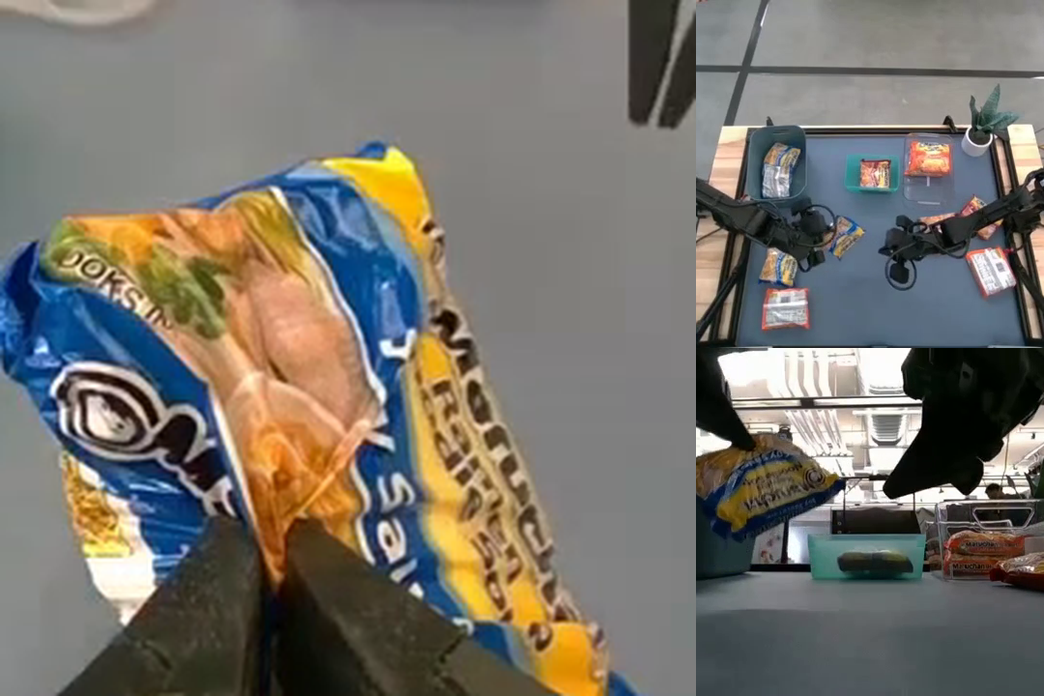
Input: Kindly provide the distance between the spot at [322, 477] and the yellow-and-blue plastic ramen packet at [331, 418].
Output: about 8 mm
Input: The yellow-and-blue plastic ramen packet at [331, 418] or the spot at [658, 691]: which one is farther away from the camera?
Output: the spot at [658, 691]
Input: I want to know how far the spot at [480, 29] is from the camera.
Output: about 348 mm
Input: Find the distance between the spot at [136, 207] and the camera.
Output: about 304 mm
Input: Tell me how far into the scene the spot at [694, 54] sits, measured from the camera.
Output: about 213 mm
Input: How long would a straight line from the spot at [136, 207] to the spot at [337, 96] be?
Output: about 82 mm
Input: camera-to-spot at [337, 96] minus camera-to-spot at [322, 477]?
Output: about 217 mm
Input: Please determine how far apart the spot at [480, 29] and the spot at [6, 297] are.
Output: about 282 mm
